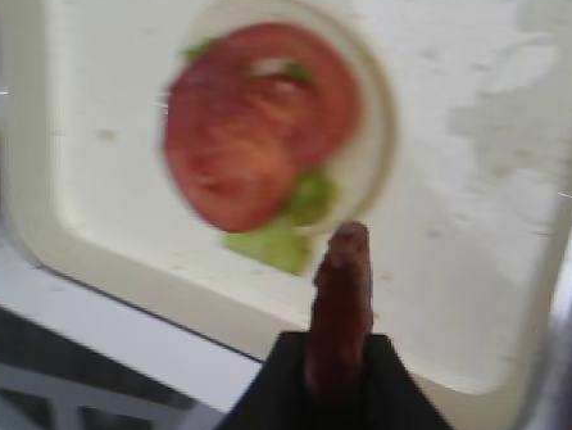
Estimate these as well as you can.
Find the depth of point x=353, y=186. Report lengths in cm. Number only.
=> 24.5
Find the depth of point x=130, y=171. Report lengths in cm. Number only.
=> 30.9
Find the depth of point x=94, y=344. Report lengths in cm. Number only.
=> 36.3
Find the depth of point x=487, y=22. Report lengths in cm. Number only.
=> 21.9
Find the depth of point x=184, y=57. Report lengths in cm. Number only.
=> 25.9
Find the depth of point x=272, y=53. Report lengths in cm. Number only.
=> 23.3
